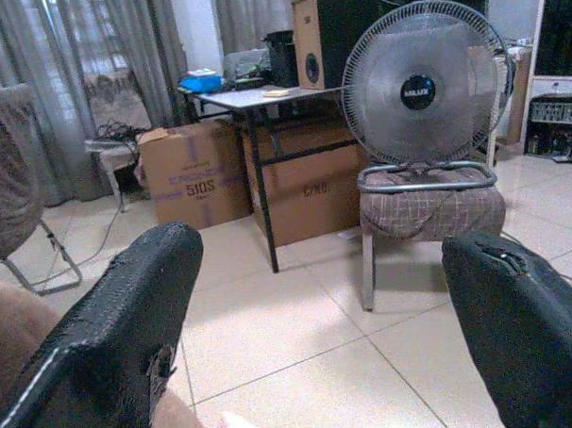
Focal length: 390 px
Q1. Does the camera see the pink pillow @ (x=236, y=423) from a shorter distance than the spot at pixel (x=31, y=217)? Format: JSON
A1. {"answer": true}

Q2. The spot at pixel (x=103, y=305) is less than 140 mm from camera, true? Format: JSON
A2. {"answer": true}

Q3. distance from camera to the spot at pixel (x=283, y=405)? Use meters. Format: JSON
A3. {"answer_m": 1.023}

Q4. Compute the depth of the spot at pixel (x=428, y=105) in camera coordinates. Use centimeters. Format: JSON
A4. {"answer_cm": 107.7}

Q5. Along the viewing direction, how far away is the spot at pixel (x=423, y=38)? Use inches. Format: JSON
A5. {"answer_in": 41.5}

